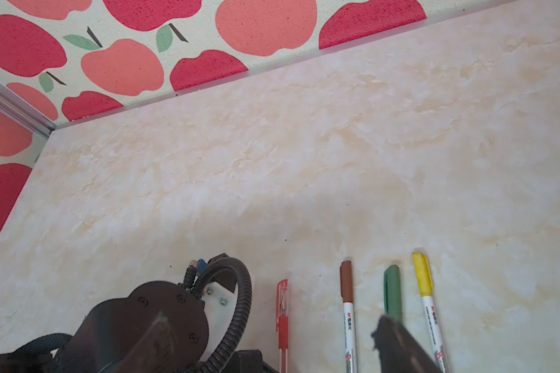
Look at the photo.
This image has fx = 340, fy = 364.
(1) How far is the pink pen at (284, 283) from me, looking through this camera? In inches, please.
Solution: 16.3 inches.
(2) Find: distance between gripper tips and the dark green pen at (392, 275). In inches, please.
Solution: 12.0 inches.
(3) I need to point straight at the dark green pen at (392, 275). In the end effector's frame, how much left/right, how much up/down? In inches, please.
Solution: 5.1 inches to the right, then 7.6 inches down.
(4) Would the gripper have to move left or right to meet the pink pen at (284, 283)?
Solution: Right.
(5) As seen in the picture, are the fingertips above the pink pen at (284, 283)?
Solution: No.
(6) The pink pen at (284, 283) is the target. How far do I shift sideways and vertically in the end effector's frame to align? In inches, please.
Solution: 0.6 inches to the right, then 9.5 inches down.
